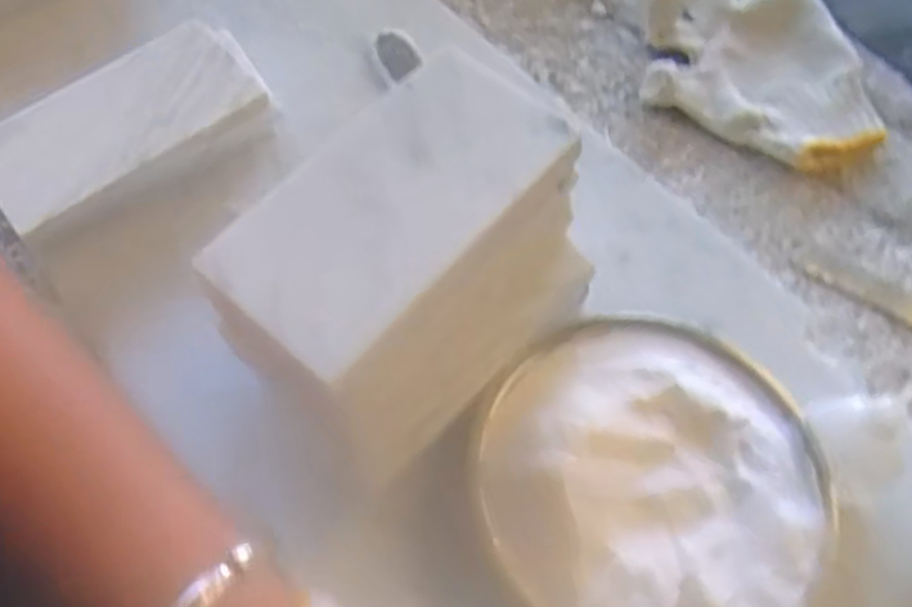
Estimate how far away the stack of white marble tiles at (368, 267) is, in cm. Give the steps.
Endpoints: (276, 377), (564, 118)
Physical size ≈ 16.7 cm
Size in pixels = sqrt((564 - 276)^2 + (377 - 118)^2) = 387 px
Focal length ≈ 900 px
Depth = focal length * physical size / size in pixels = 900 * 16.7 / 387 = 38.8 cm
